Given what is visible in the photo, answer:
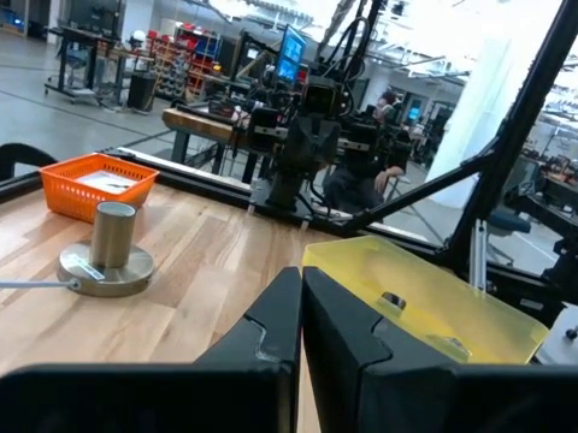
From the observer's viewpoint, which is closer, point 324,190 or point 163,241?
point 163,241

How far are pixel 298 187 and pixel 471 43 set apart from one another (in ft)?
12.35

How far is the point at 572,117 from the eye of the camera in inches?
146.69

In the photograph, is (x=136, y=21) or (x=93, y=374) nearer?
(x=93, y=374)

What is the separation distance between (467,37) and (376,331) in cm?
437.6

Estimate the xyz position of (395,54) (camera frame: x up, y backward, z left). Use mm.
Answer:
(1647, -4017, -1079)

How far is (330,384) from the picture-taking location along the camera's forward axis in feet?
0.25

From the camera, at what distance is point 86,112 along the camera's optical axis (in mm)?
4091

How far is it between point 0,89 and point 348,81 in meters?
4.96

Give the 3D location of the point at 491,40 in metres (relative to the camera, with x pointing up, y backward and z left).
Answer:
(1.602, -3.608, -1.838)

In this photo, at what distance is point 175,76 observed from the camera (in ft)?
13.31

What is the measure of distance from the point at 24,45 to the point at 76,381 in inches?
236.43

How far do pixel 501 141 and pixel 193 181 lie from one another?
592mm

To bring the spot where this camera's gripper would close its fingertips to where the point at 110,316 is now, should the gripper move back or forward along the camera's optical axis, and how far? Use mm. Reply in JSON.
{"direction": "forward", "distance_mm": 254}

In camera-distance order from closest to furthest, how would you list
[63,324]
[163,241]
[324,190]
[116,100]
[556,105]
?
1. [63,324]
2. [163,241]
3. [324,190]
4. [556,105]
5. [116,100]

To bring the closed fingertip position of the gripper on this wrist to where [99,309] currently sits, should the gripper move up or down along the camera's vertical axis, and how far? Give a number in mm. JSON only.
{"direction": "down", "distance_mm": 70}

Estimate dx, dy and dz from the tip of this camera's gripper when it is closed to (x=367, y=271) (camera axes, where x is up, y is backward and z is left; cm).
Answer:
(-6.7, -51.5, -11.9)

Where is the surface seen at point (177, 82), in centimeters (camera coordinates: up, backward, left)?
(141.1, -405.9, 117.5)

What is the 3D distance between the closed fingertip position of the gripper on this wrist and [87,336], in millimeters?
299

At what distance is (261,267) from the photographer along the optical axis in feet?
1.83

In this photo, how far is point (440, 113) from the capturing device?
401.8 cm

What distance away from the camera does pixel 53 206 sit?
51.5 centimetres

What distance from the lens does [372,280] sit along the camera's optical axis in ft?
2.04

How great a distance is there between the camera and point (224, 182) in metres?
0.85

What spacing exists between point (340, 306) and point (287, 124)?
60.6 cm

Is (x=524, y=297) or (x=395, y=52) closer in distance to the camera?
(x=524, y=297)

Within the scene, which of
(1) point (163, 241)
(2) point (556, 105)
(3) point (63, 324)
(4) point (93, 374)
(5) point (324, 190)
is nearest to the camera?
(4) point (93, 374)
